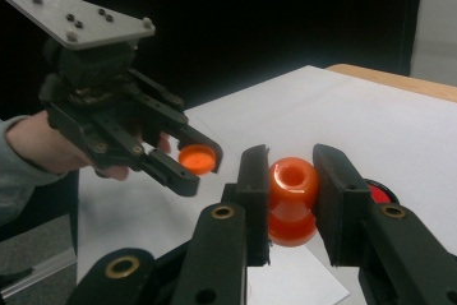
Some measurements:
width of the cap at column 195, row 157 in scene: 2.7 cm
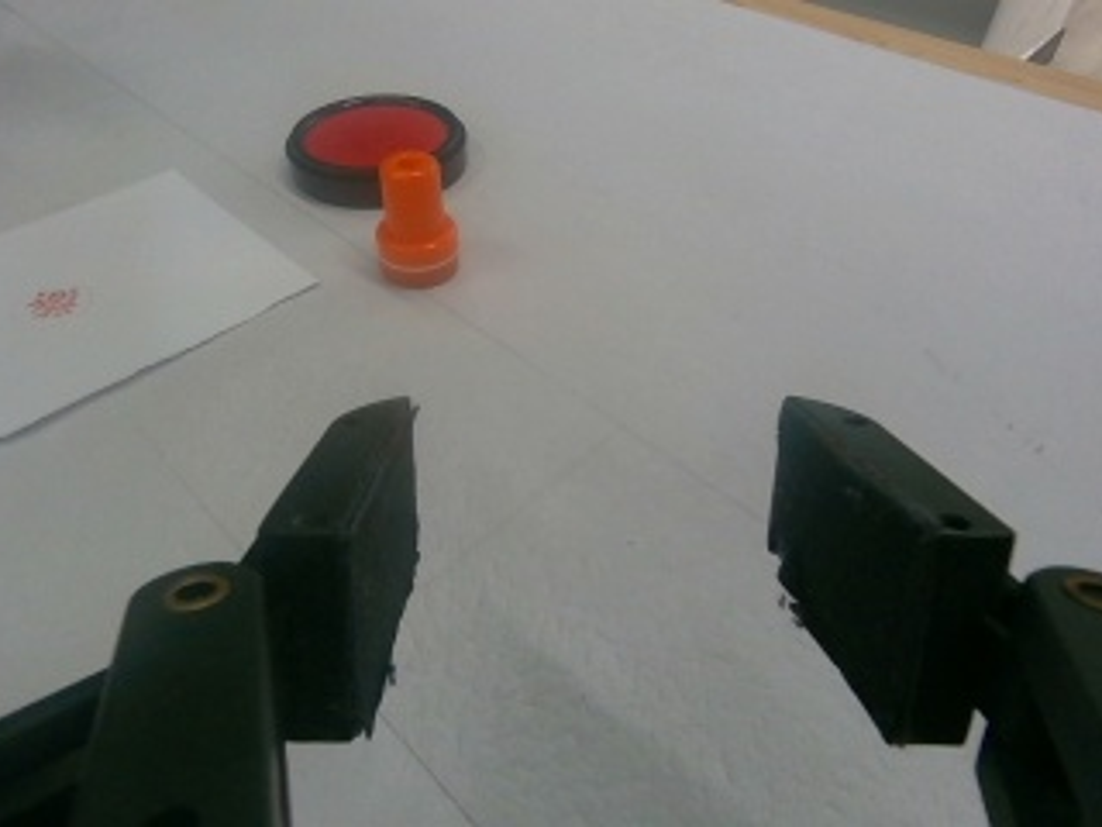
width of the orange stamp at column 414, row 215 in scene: 2.2 cm
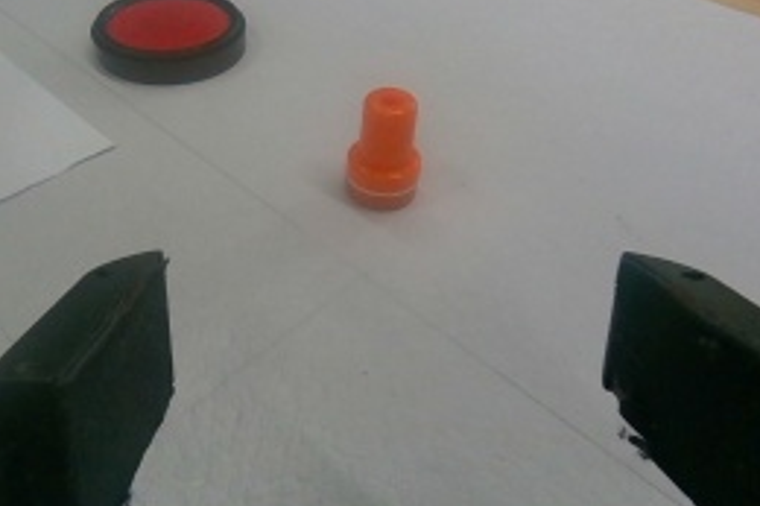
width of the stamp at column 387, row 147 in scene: 2.2 cm
